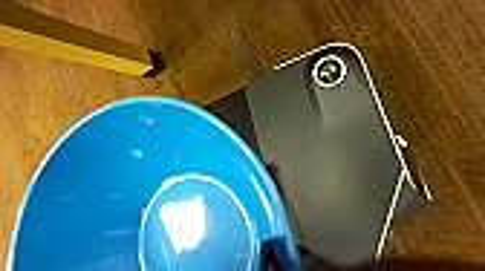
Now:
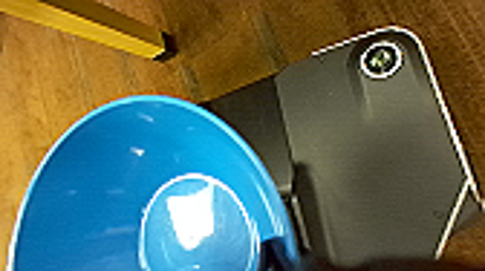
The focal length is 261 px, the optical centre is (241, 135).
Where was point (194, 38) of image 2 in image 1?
[179, 55]
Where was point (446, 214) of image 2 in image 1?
[386, 202]
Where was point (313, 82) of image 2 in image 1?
[276, 93]
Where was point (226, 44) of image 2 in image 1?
[208, 59]
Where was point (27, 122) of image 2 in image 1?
[26, 141]
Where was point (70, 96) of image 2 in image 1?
[67, 113]
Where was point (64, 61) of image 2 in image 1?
[60, 81]
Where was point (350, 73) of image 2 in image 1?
[306, 84]
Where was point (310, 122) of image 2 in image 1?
[275, 128]
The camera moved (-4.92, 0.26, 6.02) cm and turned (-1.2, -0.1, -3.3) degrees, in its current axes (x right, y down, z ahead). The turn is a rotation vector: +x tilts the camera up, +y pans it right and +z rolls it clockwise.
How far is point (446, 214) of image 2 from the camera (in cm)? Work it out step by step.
Same point in image 1: (386, 202)
Lens distortion: small
With the camera's turn undone = (386, 202) rotated by (1.2, 0.1, 3.3) degrees = (382, 204)
Parallax in x = 382 - 446 = -64 px
Pixels from centre = 382 - 241 = 141 px
Depth = (focal length * move right - pixels from centre * move ahead) / parallax = (261 * (-4.92) - 141 * 6.02) / (-64) = (-1284.12 - 848.82) / (-64) = -2132.94 / (-64) = 33.3 cm
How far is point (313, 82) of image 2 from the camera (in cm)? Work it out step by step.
Same point in image 1: (276, 93)
Lens distortion: small
With the camera's turn undone = (276, 93) rotated by (1.2, 0.1, 3.3) degrees = (279, 89)
Parallax in x = 279 - 313 = -34 px
Pixels from centre = 279 - 241 = 38 px
Depth = (focal length * move right - pixels from centre * move ahead) / parallax = (261 * (-4.92) - 38 * 6.02) / (-34) = (-1284.12 - 228.76) / (-34) = -1512.88 / (-34) = 44.5 cm
